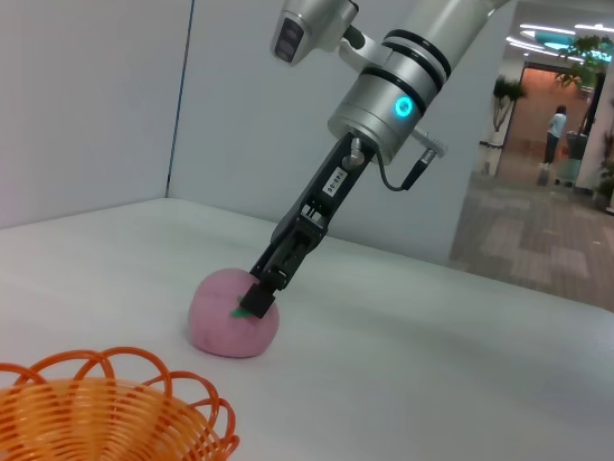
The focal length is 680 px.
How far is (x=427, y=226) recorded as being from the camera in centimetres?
78.7

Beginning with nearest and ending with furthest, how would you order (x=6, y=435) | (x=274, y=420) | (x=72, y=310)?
(x=6, y=435) → (x=274, y=420) → (x=72, y=310)

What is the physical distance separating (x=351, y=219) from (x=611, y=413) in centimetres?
40.0

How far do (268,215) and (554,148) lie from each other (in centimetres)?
307.1

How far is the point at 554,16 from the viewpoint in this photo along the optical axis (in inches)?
136.14

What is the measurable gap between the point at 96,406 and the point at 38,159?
385mm

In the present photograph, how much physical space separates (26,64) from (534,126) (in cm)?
334.0

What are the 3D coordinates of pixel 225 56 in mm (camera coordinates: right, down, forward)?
(-96, -204, 803)

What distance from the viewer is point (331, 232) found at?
2.684 ft

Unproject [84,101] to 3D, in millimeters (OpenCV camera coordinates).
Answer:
(-218, -127, 669)

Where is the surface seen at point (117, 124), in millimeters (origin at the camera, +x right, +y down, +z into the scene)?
(-202, -113, 728)

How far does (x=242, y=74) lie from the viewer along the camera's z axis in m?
0.80

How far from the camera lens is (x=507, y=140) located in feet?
11.88

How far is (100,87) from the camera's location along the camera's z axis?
0.69 metres

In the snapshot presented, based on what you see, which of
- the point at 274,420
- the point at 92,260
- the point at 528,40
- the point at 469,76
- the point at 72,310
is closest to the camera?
the point at 274,420

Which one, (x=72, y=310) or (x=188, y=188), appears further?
(x=188, y=188)

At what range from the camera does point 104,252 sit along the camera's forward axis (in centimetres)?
60.9

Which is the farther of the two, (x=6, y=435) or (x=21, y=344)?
(x=21, y=344)

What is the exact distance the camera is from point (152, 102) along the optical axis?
775 mm

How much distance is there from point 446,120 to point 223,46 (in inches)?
10.72

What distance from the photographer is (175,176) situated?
85.8 centimetres

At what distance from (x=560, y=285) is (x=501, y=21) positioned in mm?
1983

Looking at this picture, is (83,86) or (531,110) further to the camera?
(531,110)
